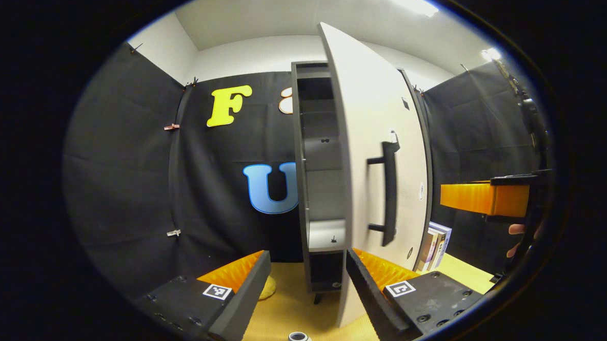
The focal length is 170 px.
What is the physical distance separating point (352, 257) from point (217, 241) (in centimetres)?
97.3

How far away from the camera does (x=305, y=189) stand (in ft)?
1.421

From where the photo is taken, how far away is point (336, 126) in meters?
0.706

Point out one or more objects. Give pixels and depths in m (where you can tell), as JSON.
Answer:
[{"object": "black bar handle", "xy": [386, 158]}, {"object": "tall grey cabinet", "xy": [311, 162], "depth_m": 0.698}, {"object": "light wooden tabletop", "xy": [290, 305]}]

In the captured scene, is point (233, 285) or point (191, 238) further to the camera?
point (191, 238)

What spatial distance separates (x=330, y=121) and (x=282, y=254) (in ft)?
2.803

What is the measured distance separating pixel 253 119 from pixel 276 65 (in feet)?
1.810

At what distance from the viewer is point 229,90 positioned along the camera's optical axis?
2.935 feet

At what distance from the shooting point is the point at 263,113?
2.956 ft

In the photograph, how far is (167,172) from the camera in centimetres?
73.7

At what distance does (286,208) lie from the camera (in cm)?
85.3

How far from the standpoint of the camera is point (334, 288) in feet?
1.314

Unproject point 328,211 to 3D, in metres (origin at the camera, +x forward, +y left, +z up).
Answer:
(0.689, -0.109, -0.204)

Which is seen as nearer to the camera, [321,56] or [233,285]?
[233,285]

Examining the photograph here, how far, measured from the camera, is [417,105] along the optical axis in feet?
1.264

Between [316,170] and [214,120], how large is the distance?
72.6cm

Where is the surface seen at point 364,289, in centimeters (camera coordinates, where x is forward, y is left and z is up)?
(7.8, -4.2, -9.2)

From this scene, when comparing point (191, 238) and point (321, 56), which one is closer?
point (191, 238)
